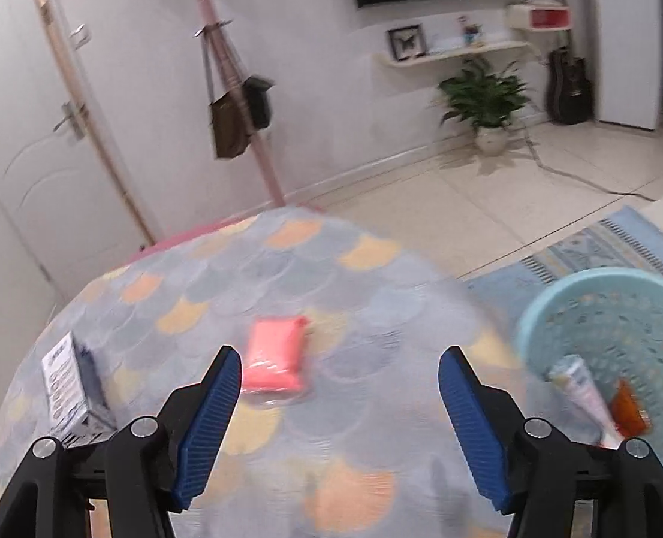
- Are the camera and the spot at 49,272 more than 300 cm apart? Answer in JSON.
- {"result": false}
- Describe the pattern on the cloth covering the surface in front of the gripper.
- overlapping fish-scale or scallop shapes
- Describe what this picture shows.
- A gripper with two blue-padded fingers is held over a cloth-covered surface with a small pink packet and a box on it, in a room with a light blue basket, a leafy plant, a guitar and hanging bags.
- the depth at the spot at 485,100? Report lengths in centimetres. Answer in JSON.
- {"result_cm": 160}
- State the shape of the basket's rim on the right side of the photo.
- The basket's rim is rounded.
